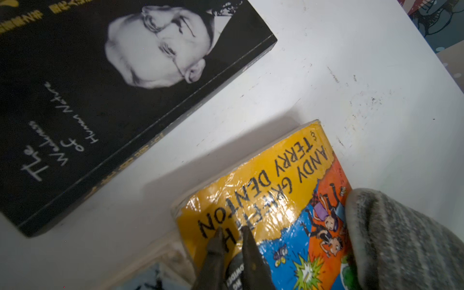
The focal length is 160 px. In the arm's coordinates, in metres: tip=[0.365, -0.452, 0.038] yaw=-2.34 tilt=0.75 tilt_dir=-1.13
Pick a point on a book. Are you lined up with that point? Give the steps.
Book: at (108, 70)
Going straight down, the gripper lands at: (231, 234)
Offset right in the image ≈ -0.074 m
Offset up in the image ≈ 0.088 m
Image right, in the arm's axes = (cos(yaw), sin(yaw)) = (cos(-2.34), sin(-2.34)) = (-0.696, -0.718)
Image up, in the arm's axes = (-sin(yaw), cos(yaw)) = (0.718, -0.696)
Move = offset right × image right + offset up × image up = -0.074 × (-0.696, -0.718) + 0.088 × (0.718, -0.696) = (0.115, -0.008) m
Target = tip + move = (0.365, -0.452) + (0.115, -0.008) = (0.480, -0.460) m
Distance to move = √(0.115² + (-0.008)²) = 0.115 m
Lined up (within 0.02 m)? 0.115 ≥ 0.02, so no
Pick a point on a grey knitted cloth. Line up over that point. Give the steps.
Grey knitted cloth: at (408, 252)
Going straight down, the gripper lands at: (231, 234)
Offset right in the image ≈ 0.114 m
Offset up in the image ≈ -0.015 m
Image right, in the arm's axes = (cos(yaw), sin(yaw)) = (cos(-2.34), sin(-2.34)) = (-0.696, -0.718)
Image up, in the arm's axes = (-sin(yaw), cos(yaw)) = (0.718, -0.696)
Move = offset right × image right + offset up × image up = 0.114 × (-0.696, -0.718) + (-0.015) × (0.718, -0.696) = (-0.090, -0.071) m
Target = tip + move = (0.365, -0.452) + (-0.090, -0.071) = (0.275, -0.523) m
Distance to move = √((-0.090)² + (-0.071)²) = 0.115 m
Lined up before the move (within 0.02 m)? 0.115 ≥ 0.02, so no
